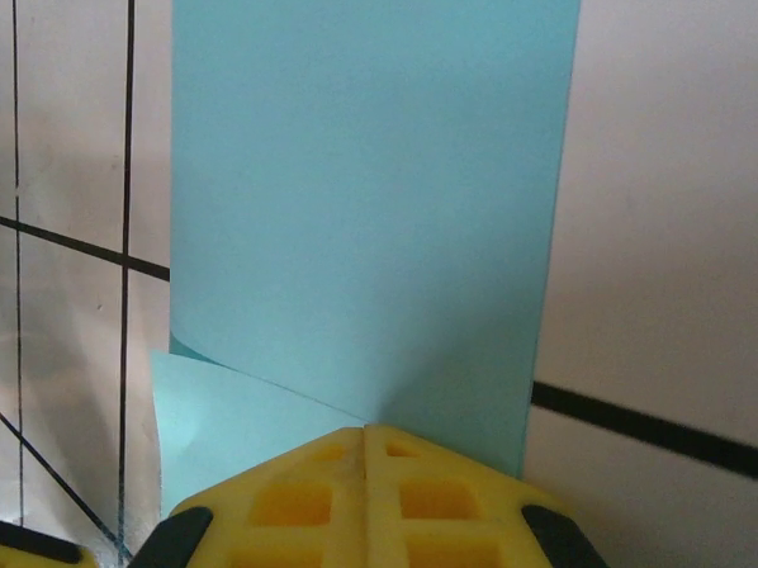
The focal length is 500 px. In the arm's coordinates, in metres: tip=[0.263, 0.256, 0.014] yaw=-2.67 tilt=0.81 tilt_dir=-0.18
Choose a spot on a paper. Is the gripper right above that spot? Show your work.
Paper: at (365, 187)
Spot straight below the gripper: (376, 447)
Error right in the picture ≈ 0.001 m
Error up in the picture ≈ 0.050 m
Picture right, in the arm's axes = (cos(yaw), sin(yaw)) = (cos(-2.67), sin(-2.67)) = (-0.891, -0.454)
Picture up, in the arm's axes = (-sin(yaw), cos(yaw)) = (0.454, -0.891)
Move = error right × picture right + error up × picture up = 0.001 × (-0.891, -0.454) + 0.050 × (0.454, -0.891) = (0.022, -0.045) m
New position = tip + move = (0.263, 0.256) + (0.022, -0.045) = (0.285, 0.211) m
Length of the move = √(0.022² + (-0.045)²) = 0.050 m
Lined up (within 0.02 m)? 0.050 ≥ 0.02, so no
